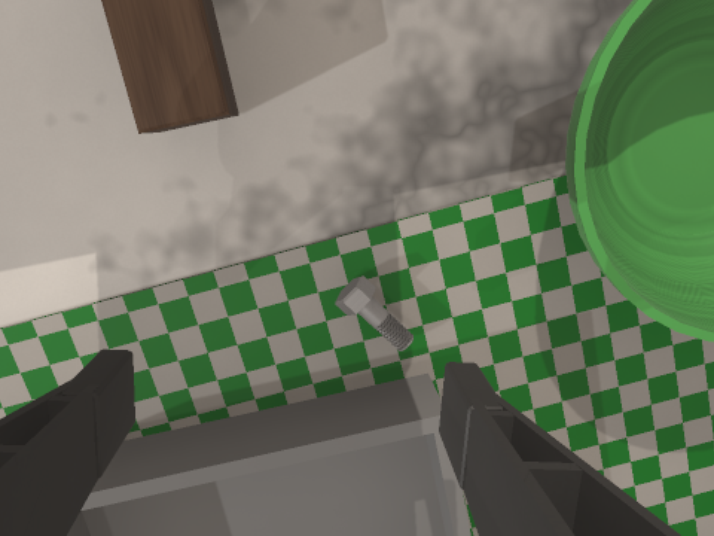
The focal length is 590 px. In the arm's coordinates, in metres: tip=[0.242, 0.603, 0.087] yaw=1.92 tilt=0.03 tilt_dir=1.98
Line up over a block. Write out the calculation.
Block: pixel (171, 61)
Going straight down, the gripper lands at: (293, 311)
Gap right in the picture ≈ -0.037 m
Gap up in the picture ≈ 0.083 m
Picture right, in the arm's axes = (cos(yaw), sin(yaw)) = (cos(1.92), sin(1.92)) = (-0.342, 0.940)
Picture up, in the arm's axes = (-sin(yaw), cos(yaw)) = (-0.940, -0.342)
Move = gap right × picture right + gap up × picture up = -0.037 × (-0.342, 0.940) + 0.083 × (-0.940, -0.342) = (-0.065, -0.063) m
Target = tip + move = (0.242, 0.603) + (-0.065, -0.063) = (0.177, 0.540) m
Length of the move = √((-0.065)² + (-0.063)²) = 0.091 m
Lined up before moving (within 0.02 m)? 0.091 ≥ 0.02, so no
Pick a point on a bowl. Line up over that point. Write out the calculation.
Bowl: pixel (698, 166)
Going straight down, the gripper lands at: (293, 311)
Gap right in the picture ≈ 0.140 m
Gap up in the picture ≈ 0.059 m
Picture right, in the arm's axes = (cos(yaw), sin(yaw)) = (cos(1.92), sin(1.92)) = (-0.342, 0.940)
Picture up, in the arm's axes = (-sin(yaw), cos(yaw)) = (-0.940, -0.342)
Move = gap right × picture right + gap up × picture up = 0.140 × (-0.342, 0.940) + 0.059 × (-0.940, -0.342) = (-0.103, 0.111) m
Target = tip + move = (0.242, 0.603) + (-0.103, 0.111) = (0.139, 0.714) m
Length of the move = √((-0.103)² + 0.111²) = 0.151 m
Lined up before moving (within 0.02 m)? 0.151 ≥ 0.02, so no
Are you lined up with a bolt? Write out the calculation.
Bolt: pixel (372, 311)
Going straight down, the gripper lands at: (293, 311)
Gap right in the picture ≈ 0.028 m
Gap up in the picture ≈ 0.005 m
Picture right, in the arm's axes = (cos(yaw), sin(yaw)) = (cos(1.92), sin(1.92)) = (-0.342, 0.940)
Picture up, in the arm's axes = (-sin(yaw), cos(yaw)) = (-0.940, -0.342)
Move = gap right × picture right + gap up × picture up = 0.028 × (-0.342, 0.940) + 0.005 × (-0.940, -0.342) = (-0.014, 0.025) m
Target = tip + move = (0.242, 0.603) + (-0.014, 0.025) = (0.228, 0.628) m
Length of the move = √((-0.014)² + 0.025²) = 0.029 m
Lined up (within 0.02 m)? 0.029 ≥ 0.02, so no
